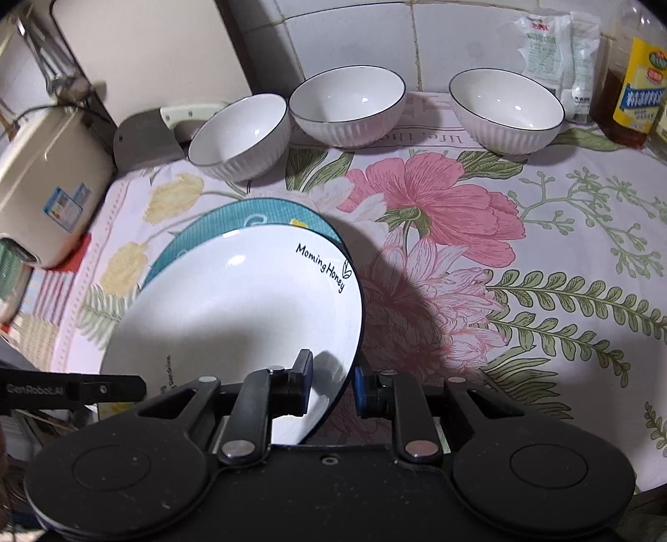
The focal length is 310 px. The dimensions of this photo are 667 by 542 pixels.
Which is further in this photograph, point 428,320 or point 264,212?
point 264,212

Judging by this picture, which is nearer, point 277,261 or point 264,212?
point 277,261

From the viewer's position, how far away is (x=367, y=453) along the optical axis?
0.192ft

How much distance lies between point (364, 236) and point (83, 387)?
23.0 centimetres

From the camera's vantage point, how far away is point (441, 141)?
0.920 feet

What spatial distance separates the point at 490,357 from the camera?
191mm

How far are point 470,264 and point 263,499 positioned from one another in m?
0.22

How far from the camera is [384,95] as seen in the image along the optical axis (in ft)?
0.90

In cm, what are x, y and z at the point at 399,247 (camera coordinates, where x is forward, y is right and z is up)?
(24.2, 5.6, 3.5)

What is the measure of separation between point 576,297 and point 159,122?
1.698ft

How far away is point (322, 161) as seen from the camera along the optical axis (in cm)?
30.5

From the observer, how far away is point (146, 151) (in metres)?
0.38

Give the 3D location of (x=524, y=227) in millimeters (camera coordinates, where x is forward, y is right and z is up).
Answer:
(222, 165, 54)

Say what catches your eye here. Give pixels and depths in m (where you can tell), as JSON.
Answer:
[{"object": "cleaver", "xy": [146, 142], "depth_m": 0.366}, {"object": "teal plate", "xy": [234, 217], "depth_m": 0.255}, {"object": "oil bottle", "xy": [638, 96]}, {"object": "packet", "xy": [550, 50]}, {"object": "cutting board", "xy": [146, 50]}, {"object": "white plate", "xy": [234, 309], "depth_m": 0.208}]

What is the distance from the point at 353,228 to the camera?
26.0 cm

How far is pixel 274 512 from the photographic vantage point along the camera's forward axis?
4.2 cm

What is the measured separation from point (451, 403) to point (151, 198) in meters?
0.43

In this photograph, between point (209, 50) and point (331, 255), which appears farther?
point (209, 50)
